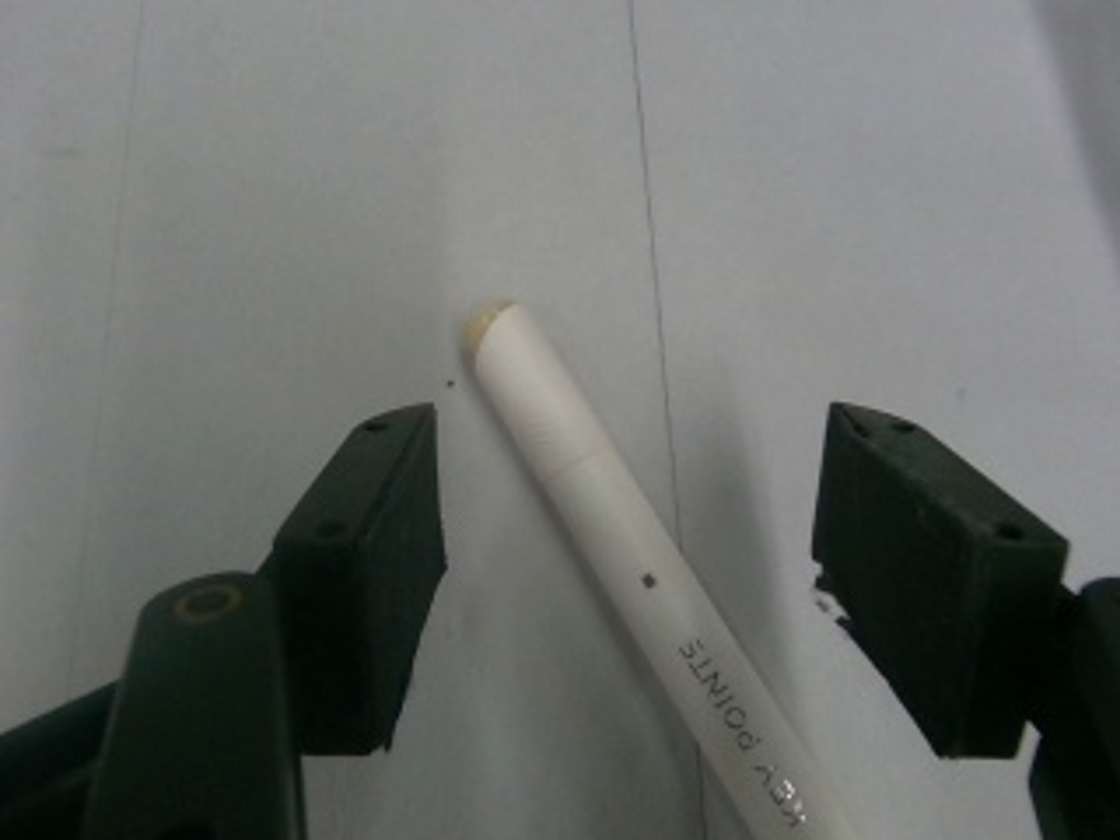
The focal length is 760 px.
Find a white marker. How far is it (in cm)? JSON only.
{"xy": [778, 782], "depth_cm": 10.5}
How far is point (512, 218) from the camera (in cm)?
13.5
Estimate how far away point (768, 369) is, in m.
0.132
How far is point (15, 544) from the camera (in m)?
0.115
